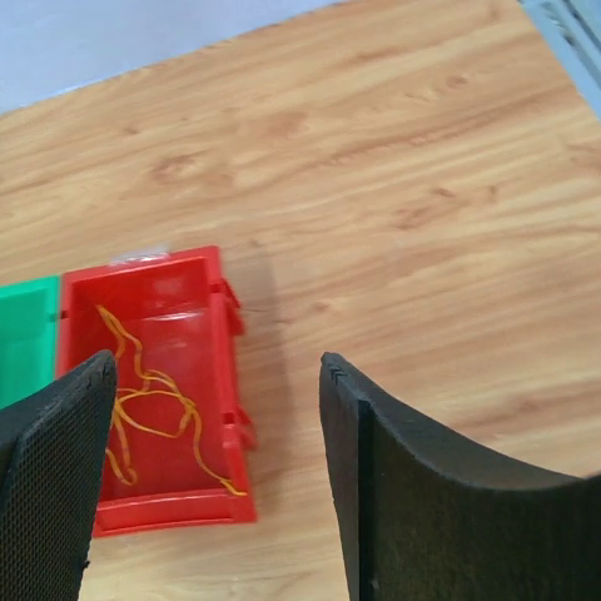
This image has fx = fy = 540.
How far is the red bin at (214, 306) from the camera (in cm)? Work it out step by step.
True span ≈ 18.2 cm
Opposite edges: (140, 259), (168, 528)
Span in the image = √((168 - 140)² + (528 - 259)²) = 270 px
Depth = focal length × true span / span in the image = 540 × 18.2 / 270 = 36.4 cm
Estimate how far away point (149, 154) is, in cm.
53.3
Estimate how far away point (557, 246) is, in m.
0.40
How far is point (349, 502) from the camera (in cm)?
10.6
